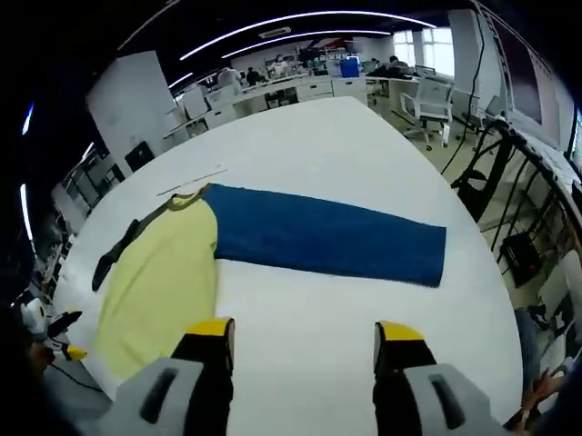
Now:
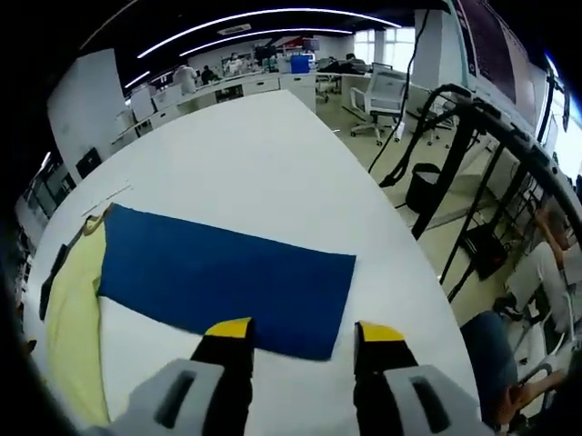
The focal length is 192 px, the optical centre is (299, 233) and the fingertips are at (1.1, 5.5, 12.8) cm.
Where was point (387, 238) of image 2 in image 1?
[457, 225]
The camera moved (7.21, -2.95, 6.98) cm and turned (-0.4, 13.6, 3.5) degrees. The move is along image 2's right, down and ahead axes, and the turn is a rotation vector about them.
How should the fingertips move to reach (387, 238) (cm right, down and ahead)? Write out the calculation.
In image 1: (457, 225)
Lens distortion: too large to triangulate
Depth by eye: about 18.2 cm
Right of the camera: about 9.0 cm
Down from the camera: about 0.5 cm
From the fingertips = (right, down, depth) - fingertips = (9.0, 0.5, 18.2) - (1.1, 5.5, 12.8) = (7.9, -5.0, 5.4) cm
If I closed now, would that point be between the fingertips? no
